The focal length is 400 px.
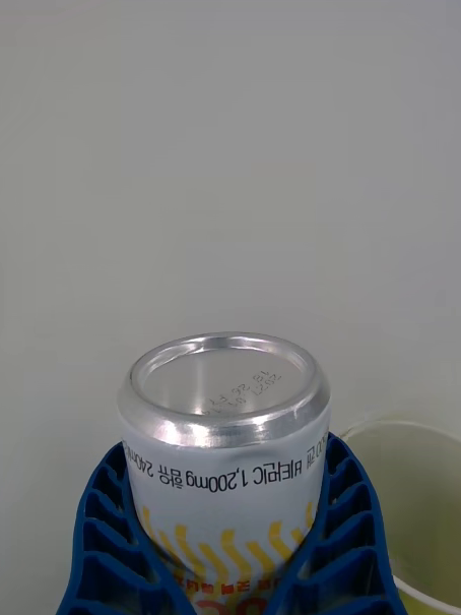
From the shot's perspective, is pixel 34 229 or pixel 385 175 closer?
pixel 34 229

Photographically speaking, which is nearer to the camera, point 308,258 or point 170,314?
point 170,314

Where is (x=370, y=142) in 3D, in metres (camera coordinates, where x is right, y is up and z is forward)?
(0.112, 0.132, 0.319)

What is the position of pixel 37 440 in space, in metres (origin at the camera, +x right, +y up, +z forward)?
(-0.131, -0.090, 0.269)

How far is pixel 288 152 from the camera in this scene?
0.953 ft

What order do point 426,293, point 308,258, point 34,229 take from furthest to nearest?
point 426,293 → point 308,258 → point 34,229

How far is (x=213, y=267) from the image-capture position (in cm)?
29.1

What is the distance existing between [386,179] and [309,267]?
102 millimetres

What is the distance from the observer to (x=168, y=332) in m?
0.290

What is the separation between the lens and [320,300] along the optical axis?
1.158ft

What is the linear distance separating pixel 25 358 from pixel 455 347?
46.7 centimetres

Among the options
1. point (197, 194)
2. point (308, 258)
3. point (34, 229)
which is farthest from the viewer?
point (308, 258)

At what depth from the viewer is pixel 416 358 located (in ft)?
1.502

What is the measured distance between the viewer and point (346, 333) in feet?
1.274

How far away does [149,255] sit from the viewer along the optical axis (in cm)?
26.9

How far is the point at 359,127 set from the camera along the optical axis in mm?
311

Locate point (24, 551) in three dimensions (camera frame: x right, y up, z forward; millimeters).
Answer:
(-156, -185, 301)

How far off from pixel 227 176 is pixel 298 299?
4.73 inches

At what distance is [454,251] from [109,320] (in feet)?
1.179

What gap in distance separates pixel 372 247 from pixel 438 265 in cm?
10.6

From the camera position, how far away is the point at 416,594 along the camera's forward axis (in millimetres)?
313

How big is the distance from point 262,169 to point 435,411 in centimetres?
40.2

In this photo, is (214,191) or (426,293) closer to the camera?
(214,191)
